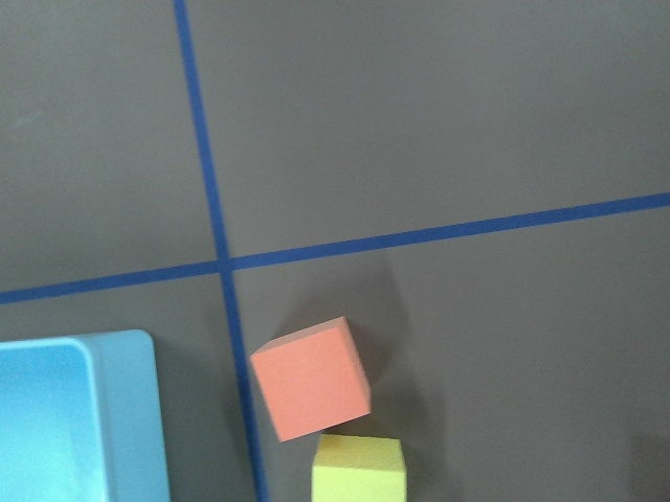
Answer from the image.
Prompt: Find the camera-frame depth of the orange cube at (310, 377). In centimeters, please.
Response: 32cm.

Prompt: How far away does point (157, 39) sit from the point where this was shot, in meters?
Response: 0.38m.

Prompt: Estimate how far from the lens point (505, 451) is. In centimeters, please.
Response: 36cm.

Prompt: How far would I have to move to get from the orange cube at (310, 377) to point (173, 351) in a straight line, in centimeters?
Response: 13cm.

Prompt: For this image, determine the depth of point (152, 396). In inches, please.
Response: 14in.

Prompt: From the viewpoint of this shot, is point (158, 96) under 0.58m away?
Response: Yes.

